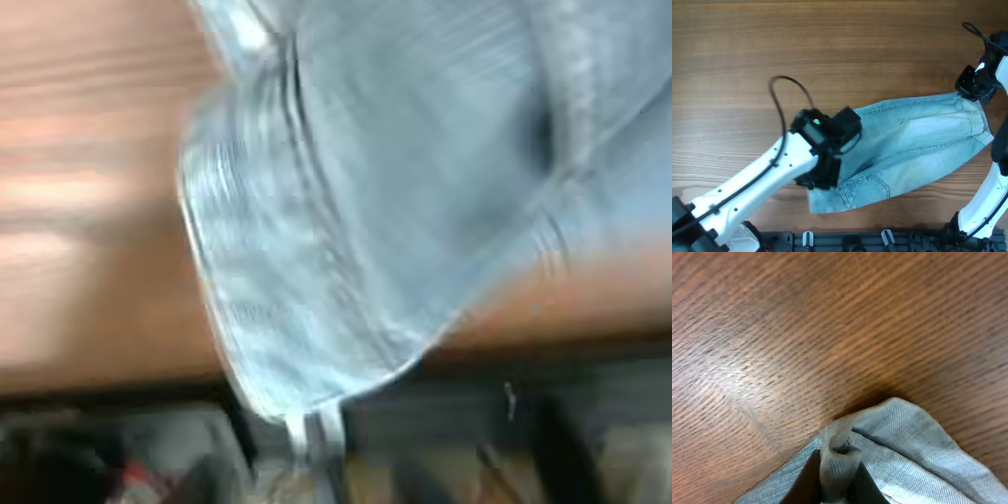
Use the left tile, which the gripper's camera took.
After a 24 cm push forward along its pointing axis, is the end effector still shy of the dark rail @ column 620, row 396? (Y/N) N
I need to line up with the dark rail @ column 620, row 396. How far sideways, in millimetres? 144 mm right, roughly.
